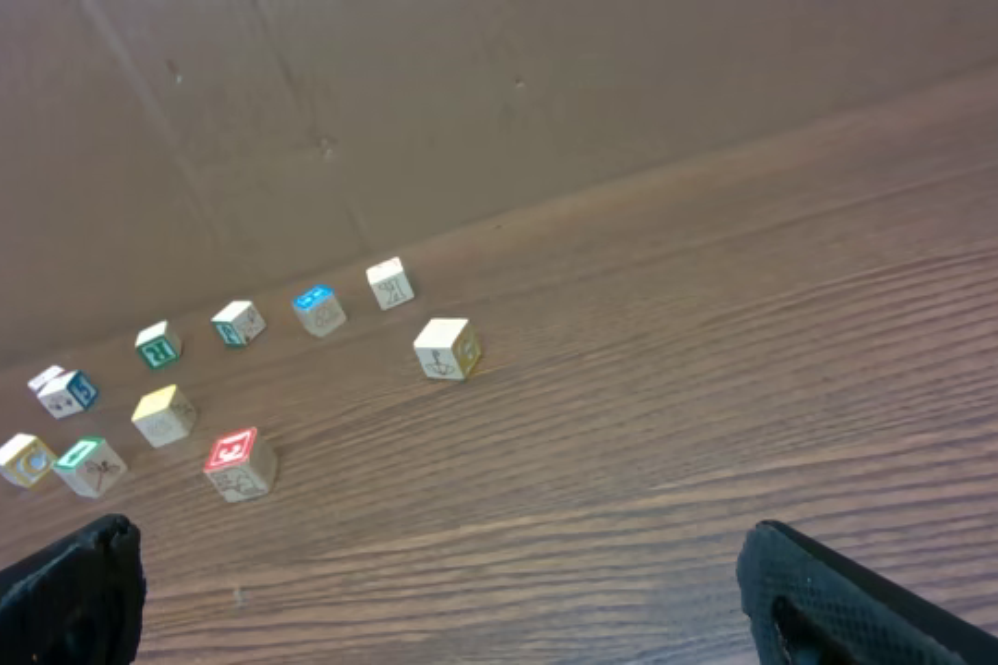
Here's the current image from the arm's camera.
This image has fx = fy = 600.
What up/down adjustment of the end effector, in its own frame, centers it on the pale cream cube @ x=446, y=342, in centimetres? Shift 9.5 cm down.
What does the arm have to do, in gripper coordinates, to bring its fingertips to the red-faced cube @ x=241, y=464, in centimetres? Shift 12.8 cm left, 14.8 cm down and 21.7 cm forward.
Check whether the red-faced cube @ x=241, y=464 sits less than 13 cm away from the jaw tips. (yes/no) No.
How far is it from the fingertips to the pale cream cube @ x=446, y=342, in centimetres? Distance is 29.0 cm.
